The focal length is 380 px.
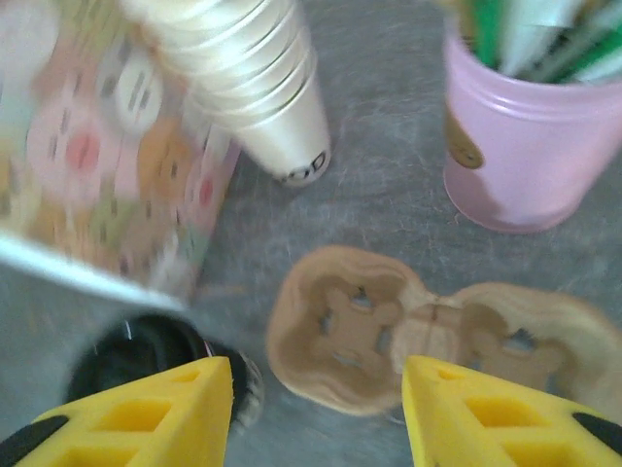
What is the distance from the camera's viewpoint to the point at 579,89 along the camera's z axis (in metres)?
0.156

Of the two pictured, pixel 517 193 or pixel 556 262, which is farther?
pixel 556 262

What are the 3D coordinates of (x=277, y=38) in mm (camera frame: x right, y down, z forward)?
(-22, -111, 218)

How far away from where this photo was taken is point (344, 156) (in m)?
0.362

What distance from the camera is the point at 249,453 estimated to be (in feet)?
0.924

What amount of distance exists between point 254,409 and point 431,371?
23.4 cm

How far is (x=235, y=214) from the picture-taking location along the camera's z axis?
37.0cm

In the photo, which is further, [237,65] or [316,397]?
[316,397]

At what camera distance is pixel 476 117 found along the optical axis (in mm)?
201

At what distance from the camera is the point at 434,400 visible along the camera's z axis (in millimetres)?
71

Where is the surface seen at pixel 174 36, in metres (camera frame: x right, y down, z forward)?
(-0.075, -0.103, 0.201)

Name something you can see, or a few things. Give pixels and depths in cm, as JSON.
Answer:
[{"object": "takeout coffee", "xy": [145, 360], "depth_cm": 19.9}, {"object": "cartoon-animal side panel", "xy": [97, 165], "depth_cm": 23.8}]

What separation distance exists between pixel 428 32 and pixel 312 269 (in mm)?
285

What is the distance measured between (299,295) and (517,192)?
0.531 ft

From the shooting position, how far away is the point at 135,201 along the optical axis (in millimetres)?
270

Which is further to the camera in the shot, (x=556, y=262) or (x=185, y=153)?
(x=185, y=153)

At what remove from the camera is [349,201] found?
13.45 inches

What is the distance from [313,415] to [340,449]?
0.029 metres
